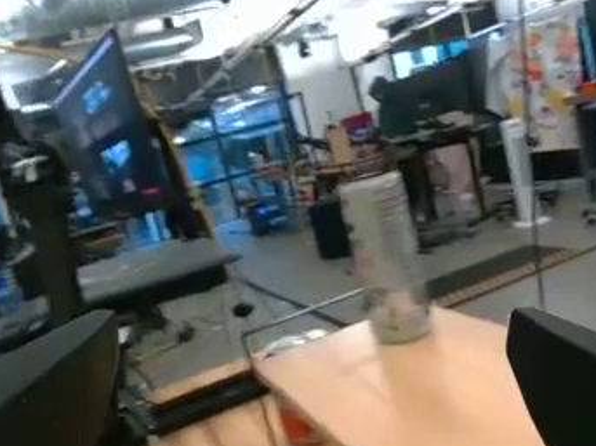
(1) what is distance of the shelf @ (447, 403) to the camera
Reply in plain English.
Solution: From where the picture was taken, the shelf @ (447, 403) is about 395 mm away.
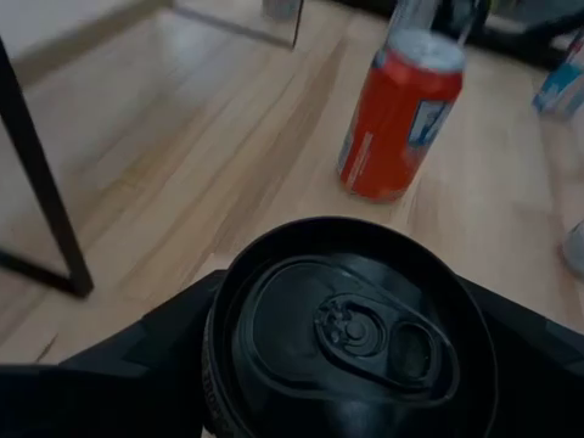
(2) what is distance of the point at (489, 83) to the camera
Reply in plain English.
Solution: From where the picture was taken, the point at (489, 83) is about 545 mm away.
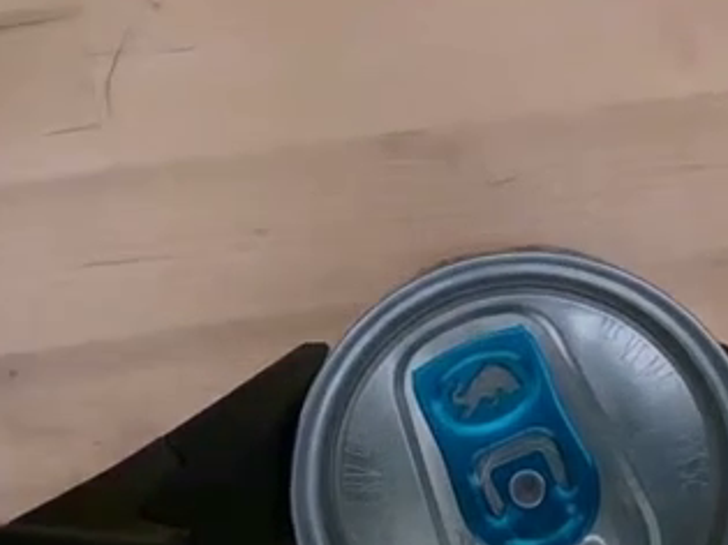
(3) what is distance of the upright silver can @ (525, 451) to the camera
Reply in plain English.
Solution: From where the picture was taken, the upright silver can @ (525, 451) is about 76 mm away.
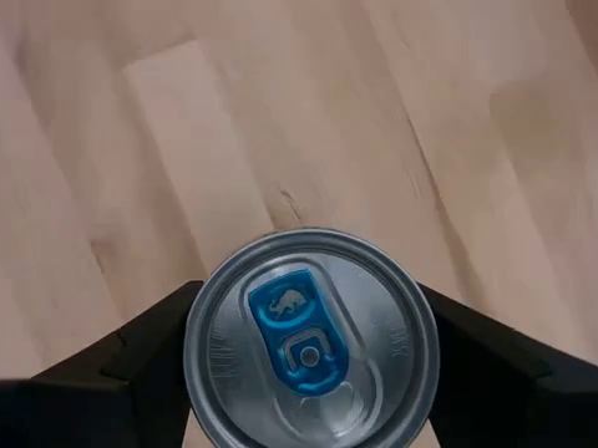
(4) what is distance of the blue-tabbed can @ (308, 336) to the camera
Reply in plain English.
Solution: From where the picture was taken, the blue-tabbed can @ (308, 336) is about 79 mm away.
